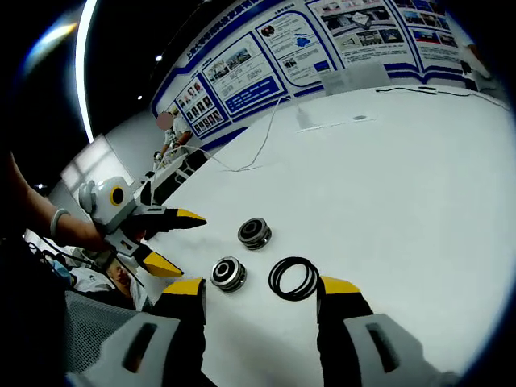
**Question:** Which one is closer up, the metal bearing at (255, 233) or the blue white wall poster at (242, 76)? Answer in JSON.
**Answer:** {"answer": "metal bearing"}

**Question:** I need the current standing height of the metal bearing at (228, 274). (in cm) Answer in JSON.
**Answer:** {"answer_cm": 2.2}

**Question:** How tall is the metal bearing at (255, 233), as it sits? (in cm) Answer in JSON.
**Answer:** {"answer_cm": 2.1}

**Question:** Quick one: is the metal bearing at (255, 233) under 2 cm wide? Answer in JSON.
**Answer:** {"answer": false}

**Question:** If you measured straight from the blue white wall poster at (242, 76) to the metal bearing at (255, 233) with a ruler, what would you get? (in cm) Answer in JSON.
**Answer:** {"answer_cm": 258.0}

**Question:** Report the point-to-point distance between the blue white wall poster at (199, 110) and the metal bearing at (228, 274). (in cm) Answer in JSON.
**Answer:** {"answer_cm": 342.1}

